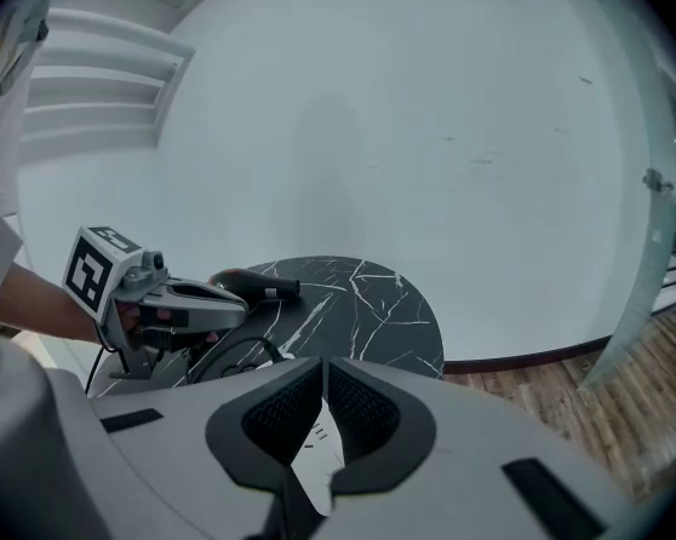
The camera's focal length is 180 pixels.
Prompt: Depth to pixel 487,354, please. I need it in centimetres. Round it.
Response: Around 76 centimetres

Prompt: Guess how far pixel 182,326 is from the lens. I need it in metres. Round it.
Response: Around 0.13 metres

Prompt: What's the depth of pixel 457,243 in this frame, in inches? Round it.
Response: Around 23 inches

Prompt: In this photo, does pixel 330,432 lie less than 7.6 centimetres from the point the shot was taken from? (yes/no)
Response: No

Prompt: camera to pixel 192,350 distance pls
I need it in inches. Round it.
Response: Around 10 inches

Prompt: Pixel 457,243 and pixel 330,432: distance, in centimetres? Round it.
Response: Around 67 centimetres

